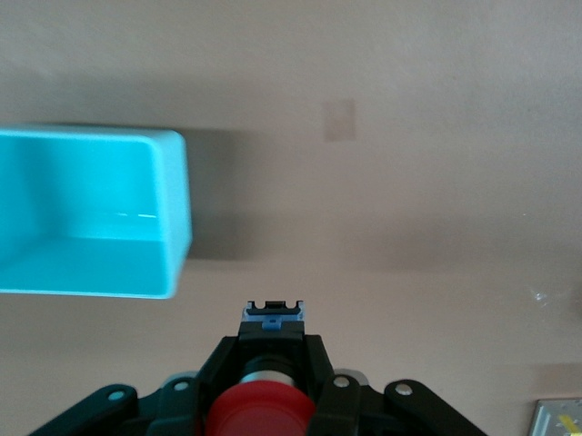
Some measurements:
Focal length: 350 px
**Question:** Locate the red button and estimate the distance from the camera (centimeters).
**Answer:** column 260, row 410, 11 centimeters

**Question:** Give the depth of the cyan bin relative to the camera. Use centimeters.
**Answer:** 29 centimeters

